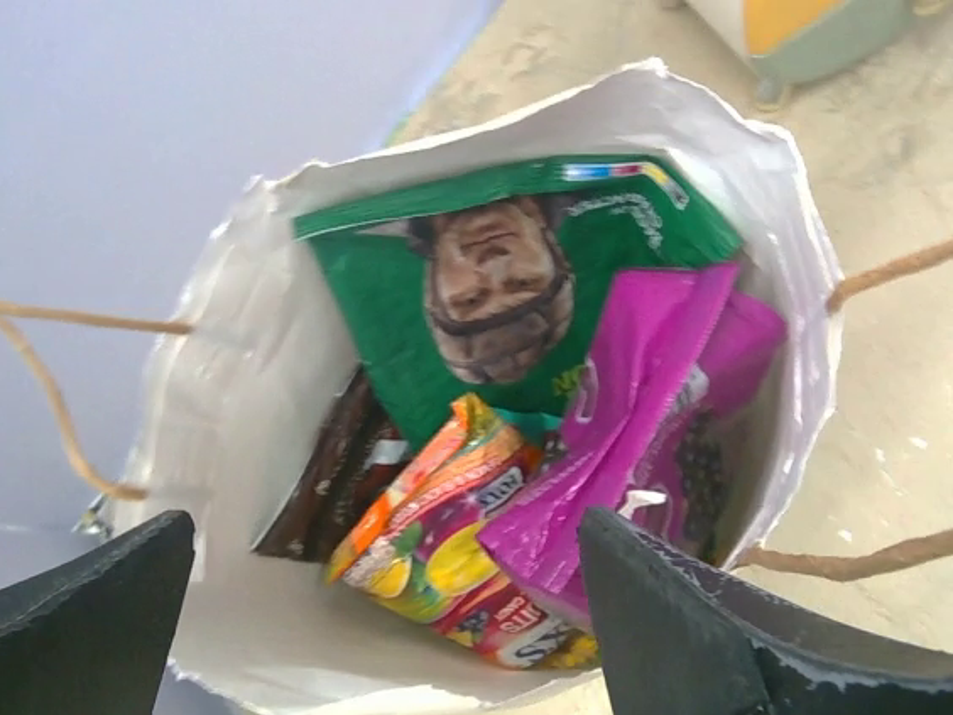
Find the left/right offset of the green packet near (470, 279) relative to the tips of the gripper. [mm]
right 33 mm
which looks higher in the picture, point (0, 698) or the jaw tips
the jaw tips
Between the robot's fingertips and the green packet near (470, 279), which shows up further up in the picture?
the green packet near (470, 279)
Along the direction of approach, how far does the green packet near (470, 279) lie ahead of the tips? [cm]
17.5 cm
